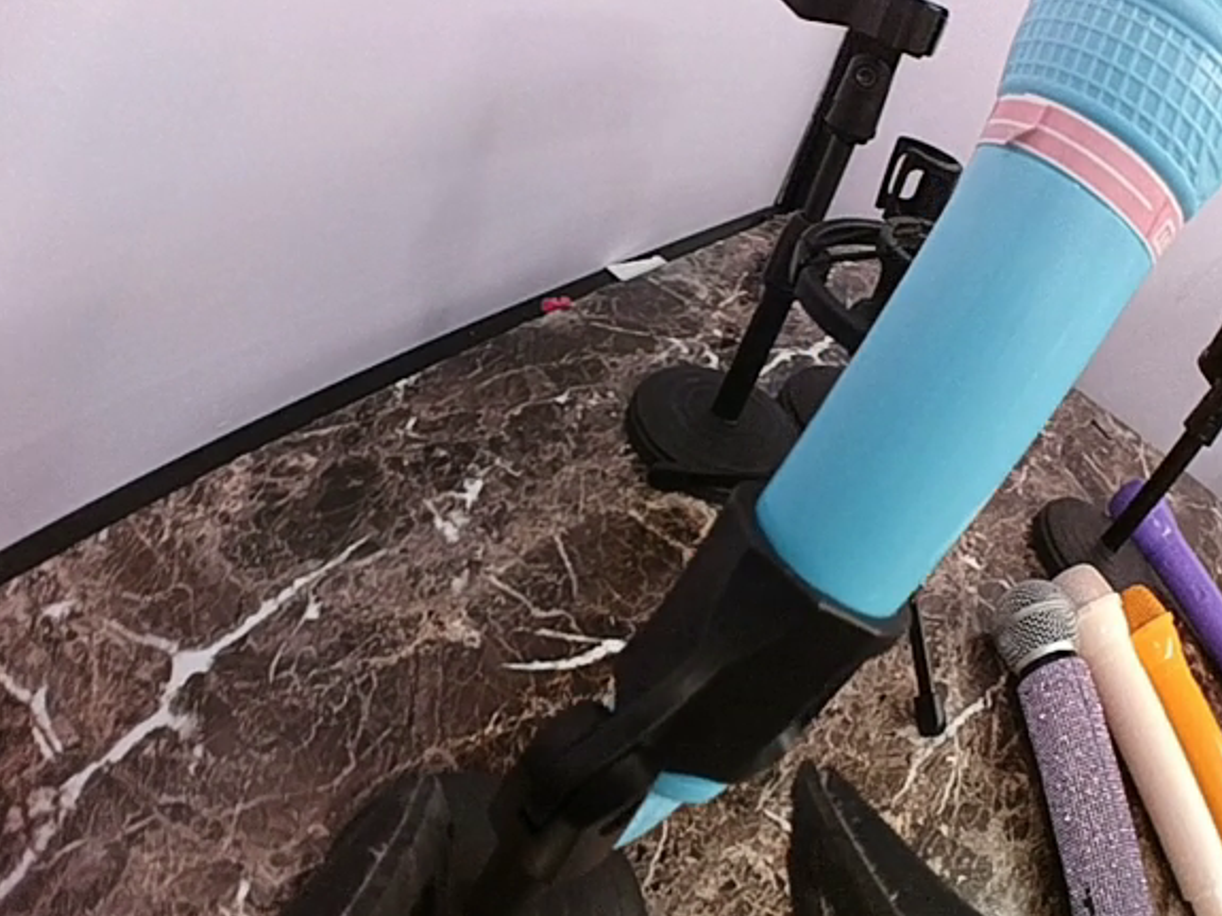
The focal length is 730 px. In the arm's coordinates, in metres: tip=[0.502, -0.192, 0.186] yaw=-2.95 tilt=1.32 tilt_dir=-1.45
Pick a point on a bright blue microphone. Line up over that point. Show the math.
Bright blue microphone: pixel (1157, 26)
Going straight down, the gripper lands at: (591, 847)
Gap right in the picture ≈ 0.051 m
Gap up in the picture ≈ 0.052 m
Picture right, in the arm's axes = (cos(yaw), sin(yaw)) = (cos(-2.95), sin(-2.95)) = (-0.982, -0.190)
Picture up, in the arm's axes = (-sin(yaw), cos(yaw)) = (0.190, -0.982)
Move = gap right × picture right + gap up × picture up = 0.051 × (-0.982, -0.190) + 0.052 × (0.190, -0.982) = (-0.040, -0.061) m
Target = tip + move = (0.502, -0.192) + (-0.040, -0.061) = (0.462, -0.253) m
Distance to move = √((-0.040)² + (-0.061)²) = 0.073 m
Lined up already (within 0.02 m)? 0.073 ≥ 0.02, so no
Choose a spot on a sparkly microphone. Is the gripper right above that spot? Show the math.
Sparkly microphone: pixel (1033, 628)
Going straight down, the gripper lands at: (591, 847)
Gap right in the picture ≈ 0.262 m
Gap up in the picture ≈ 0.149 m
Picture right, in the arm's axes = (cos(yaw), sin(yaw)) = (cos(-2.95), sin(-2.95)) = (-0.982, -0.190)
Picture up, in the arm's axes = (-sin(yaw), cos(yaw)) = (0.190, -0.982)
Move = gap right × picture right + gap up × picture up = 0.262 × (-0.982, -0.190) + 0.149 × (0.190, -0.982) = (-0.229, -0.196) m
Target = tip + move = (0.502, -0.192) + (-0.229, -0.196) = (0.273, -0.388) m
Distance to move = √((-0.229)² + (-0.196)²) = 0.301 m
Lined up (within 0.02 m)? 0.301 ≥ 0.02, so no
